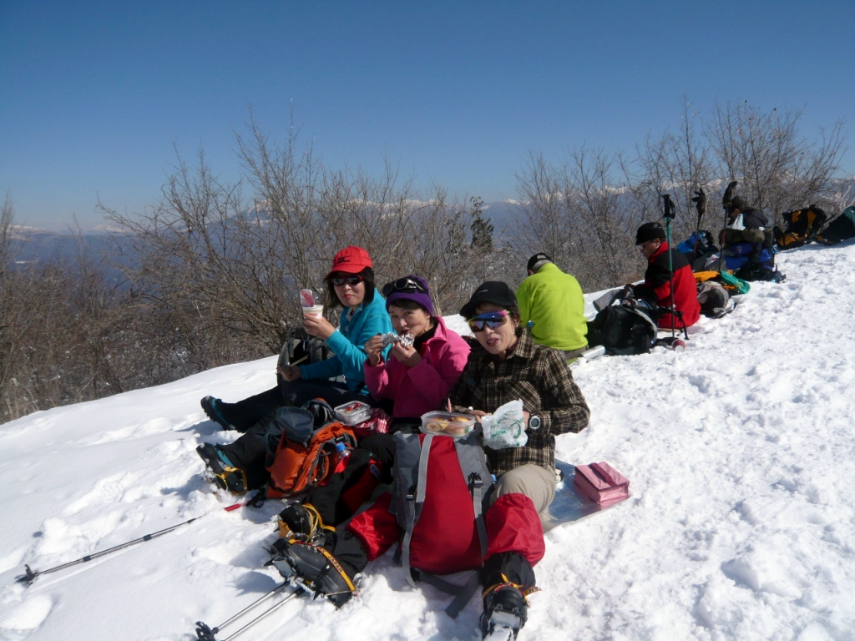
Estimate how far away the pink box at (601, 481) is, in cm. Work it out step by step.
Edges: (573, 482), (629, 482)
Physical size ≈ 31.8 cm
Size in the image = 629 - 573 = 56 px
Focal length ≈ 500 px
Distance = focal length × physical size / size in the image = 500 × 31.8 / 56 = 283.9 cm
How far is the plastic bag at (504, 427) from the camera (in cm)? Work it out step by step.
Edges: (511, 400), (517, 447)
Physical size ≈ 21.1 cm
Size in the image = √((517 - 511)² + (447 - 400)²) = 47 px
Distance = focal length × physical size / size in the image = 500 × 21.1 / 47 = 224.5 cm
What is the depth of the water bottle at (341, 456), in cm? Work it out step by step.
Edges: (341, 441), (340, 472)
Physical size ≈ 18.1 cm
Size in the image = √((341 - 340)² + (472 - 441)²) = 31 px
Distance = focal length × physical size / size in the image = 500 × 18.1 / 31 = 291.9 cm
